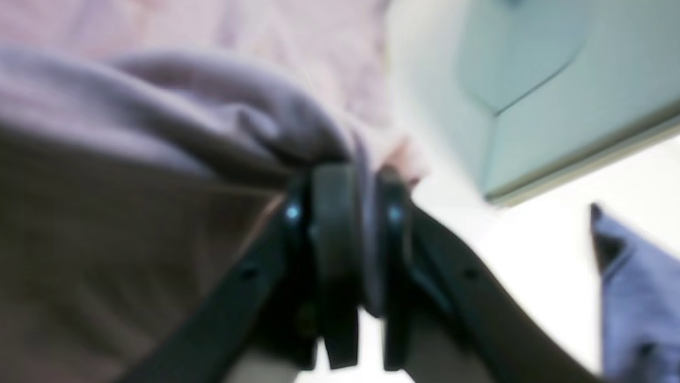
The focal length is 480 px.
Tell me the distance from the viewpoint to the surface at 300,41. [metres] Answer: about 0.365 metres
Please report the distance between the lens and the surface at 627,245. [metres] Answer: about 0.487 metres
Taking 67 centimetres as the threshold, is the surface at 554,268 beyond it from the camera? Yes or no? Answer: no
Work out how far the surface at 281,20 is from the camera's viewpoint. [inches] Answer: about 14.3 inches
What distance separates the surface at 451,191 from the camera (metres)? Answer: about 0.400 metres
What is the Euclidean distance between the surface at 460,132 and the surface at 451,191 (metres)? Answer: about 0.063 metres
